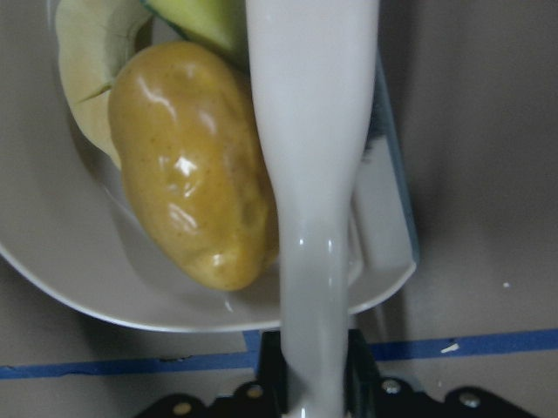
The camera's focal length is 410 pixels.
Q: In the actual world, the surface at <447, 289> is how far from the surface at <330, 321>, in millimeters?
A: 77 millimeters
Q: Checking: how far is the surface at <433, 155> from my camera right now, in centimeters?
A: 16.9 centimeters
